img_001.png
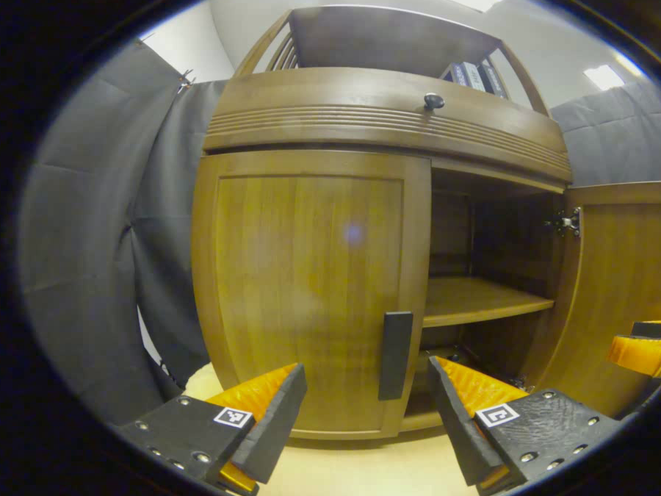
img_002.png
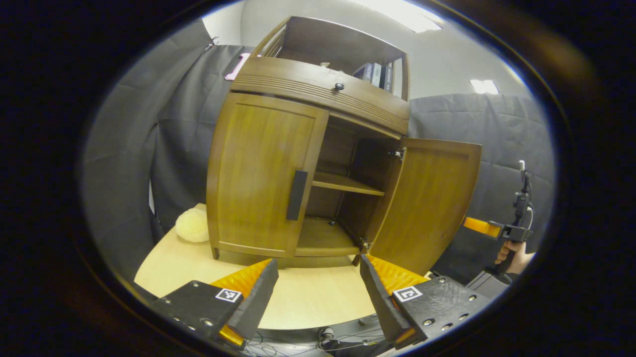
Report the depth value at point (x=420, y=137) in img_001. The photo places point (x=420, y=137) in img_001 at a depth of 24.4 cm.
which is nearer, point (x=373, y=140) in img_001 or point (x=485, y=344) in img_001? Out of point (x=373, y=140) in img_001 and point (x=485, y=344) in img_001, closest to the camera is point (x=373, y=140) in img_001.
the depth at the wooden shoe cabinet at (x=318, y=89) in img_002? As far as I can tell, the wooden shoe cabinet at (x=318, y=89) in img_002 is 37.8 cm from the camera.
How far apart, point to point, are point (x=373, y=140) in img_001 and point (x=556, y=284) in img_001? In the real scene, point (x=373, y=140) in img_001 and point (x=556, y=284) in img_001 are separated by 43.0 cm, point to point.
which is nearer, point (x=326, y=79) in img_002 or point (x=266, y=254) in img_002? Checking point (x=326, y=79) in img_002 against point (x=266, y=254) in img_002, the one with less depth is point (x=326, y=79) in img_002.
